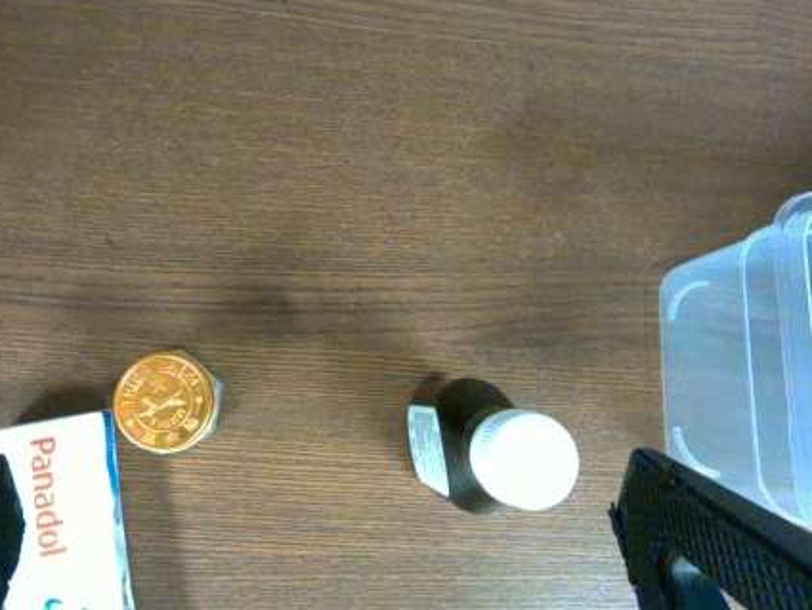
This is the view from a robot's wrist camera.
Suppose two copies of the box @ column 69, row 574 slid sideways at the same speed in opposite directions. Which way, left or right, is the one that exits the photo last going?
right

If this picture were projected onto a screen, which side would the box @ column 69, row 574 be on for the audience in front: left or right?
left

